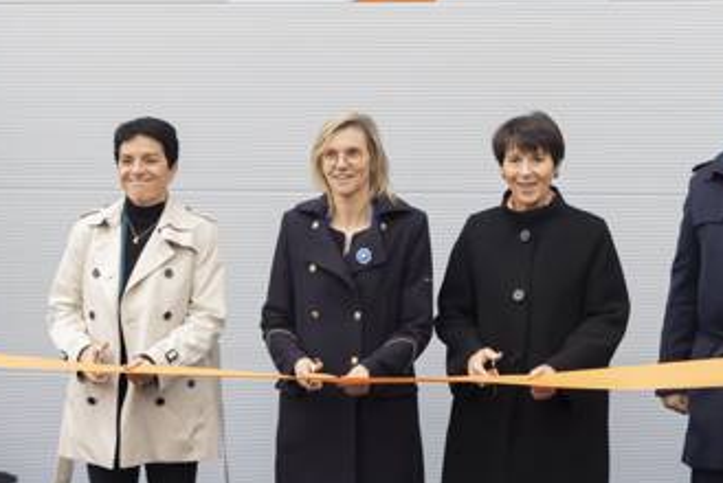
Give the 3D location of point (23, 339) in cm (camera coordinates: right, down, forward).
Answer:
(-151, 44, 702)

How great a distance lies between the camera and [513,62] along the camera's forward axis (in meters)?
6.63

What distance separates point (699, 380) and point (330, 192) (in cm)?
124

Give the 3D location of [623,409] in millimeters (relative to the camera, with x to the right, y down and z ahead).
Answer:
(1111, 714, 6663)

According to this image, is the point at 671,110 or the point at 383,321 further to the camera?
the point at 671,110

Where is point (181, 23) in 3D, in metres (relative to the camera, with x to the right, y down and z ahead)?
(-0.78, -0.95, 6.86)

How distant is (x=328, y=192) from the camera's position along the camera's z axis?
481 cm

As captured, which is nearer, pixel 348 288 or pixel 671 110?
pixel 348 288

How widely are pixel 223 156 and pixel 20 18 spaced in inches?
43.3

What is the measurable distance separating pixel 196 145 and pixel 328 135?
2248mm

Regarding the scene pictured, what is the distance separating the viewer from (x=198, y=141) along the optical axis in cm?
687

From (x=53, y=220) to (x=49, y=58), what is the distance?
2.35 ft

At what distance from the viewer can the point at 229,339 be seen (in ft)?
22.5

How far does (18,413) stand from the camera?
23.1 feet

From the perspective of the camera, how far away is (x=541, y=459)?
4.59 metres

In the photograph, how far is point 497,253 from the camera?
468 centimetres

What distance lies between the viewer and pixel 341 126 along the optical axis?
4.69 m

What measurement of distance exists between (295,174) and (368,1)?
2.64 feet

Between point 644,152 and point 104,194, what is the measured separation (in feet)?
7.73

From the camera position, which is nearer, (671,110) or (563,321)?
(563,321)

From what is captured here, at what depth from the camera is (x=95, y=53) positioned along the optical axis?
22.7 ft
